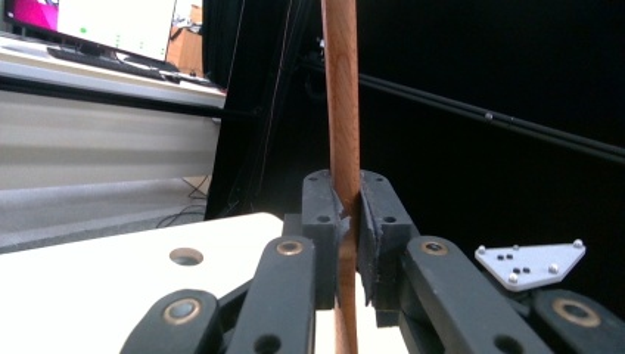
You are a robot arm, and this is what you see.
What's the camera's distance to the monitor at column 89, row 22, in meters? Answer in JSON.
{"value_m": 1.325}

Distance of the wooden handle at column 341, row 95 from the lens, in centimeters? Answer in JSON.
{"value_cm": 9.0}

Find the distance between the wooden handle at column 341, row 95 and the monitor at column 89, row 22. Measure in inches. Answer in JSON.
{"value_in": 65.9}

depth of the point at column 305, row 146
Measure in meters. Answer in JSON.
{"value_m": 1.468}

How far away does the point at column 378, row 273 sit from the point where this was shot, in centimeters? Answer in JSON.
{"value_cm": 8.0}

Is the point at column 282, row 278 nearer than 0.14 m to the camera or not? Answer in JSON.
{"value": true}

